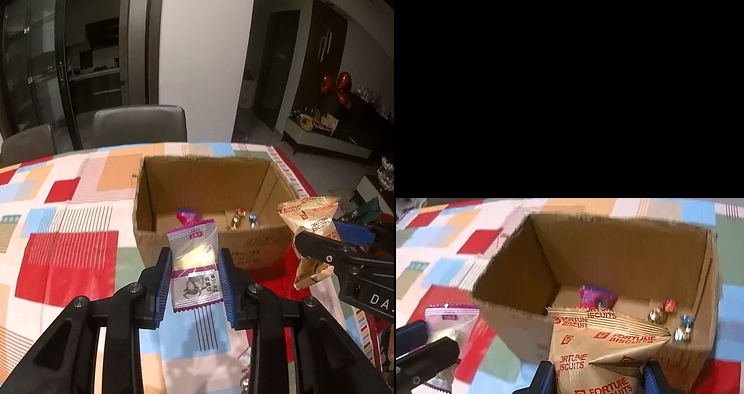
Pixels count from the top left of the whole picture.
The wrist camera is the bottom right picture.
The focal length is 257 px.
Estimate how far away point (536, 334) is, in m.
0.24
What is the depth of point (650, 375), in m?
0.10
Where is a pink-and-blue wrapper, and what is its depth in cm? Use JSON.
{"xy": [595, 296], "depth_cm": 37.0}
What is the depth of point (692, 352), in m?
0.18
